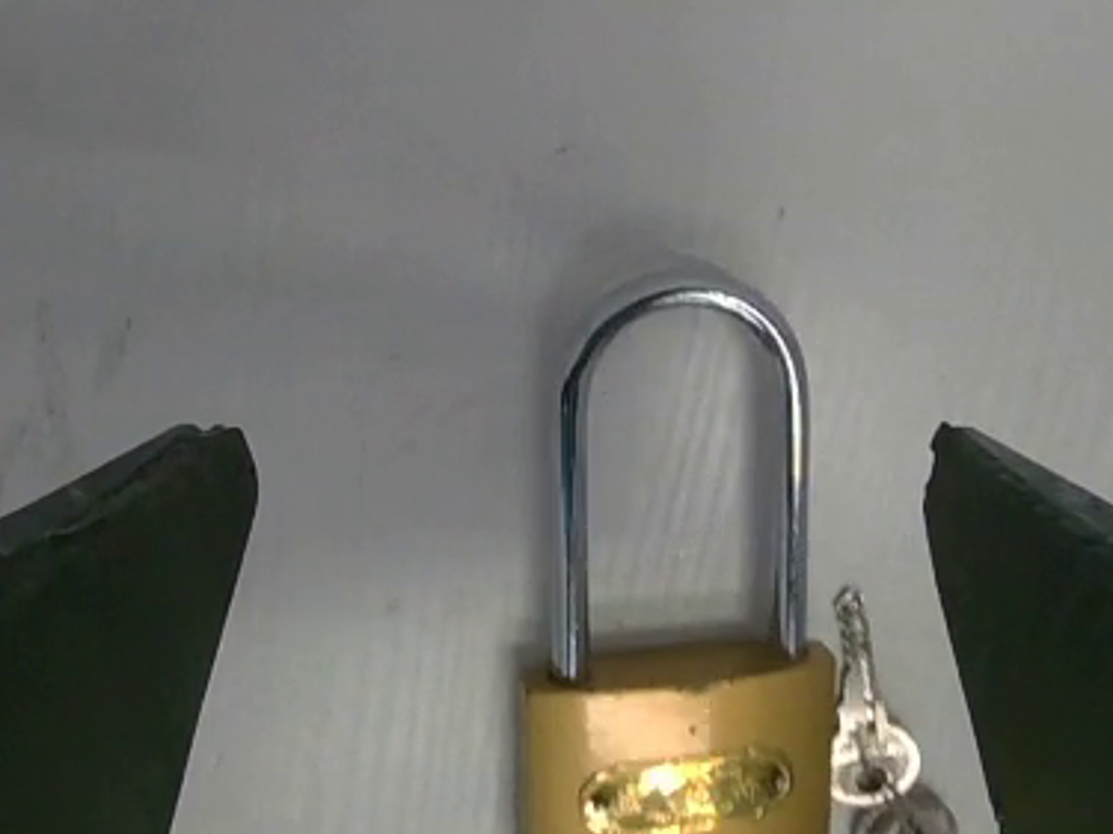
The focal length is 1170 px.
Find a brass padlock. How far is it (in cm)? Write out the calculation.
Location: (675, 773)
Endpoints: (553, 602), (805, 602)
Size in the image = 805 - 553 = 252 px
True size ≈ 4.7 cm
Distance = focal length × true size / size in the image = 1170 × 4.7 / 252 = 21.8 cm
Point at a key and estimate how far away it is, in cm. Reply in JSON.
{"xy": [871, 755], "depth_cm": 22.5}
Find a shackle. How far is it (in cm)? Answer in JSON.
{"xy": [701, 289], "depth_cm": 20.4}
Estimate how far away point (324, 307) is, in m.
0.192
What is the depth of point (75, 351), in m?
0.185
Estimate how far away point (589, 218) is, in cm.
19.9
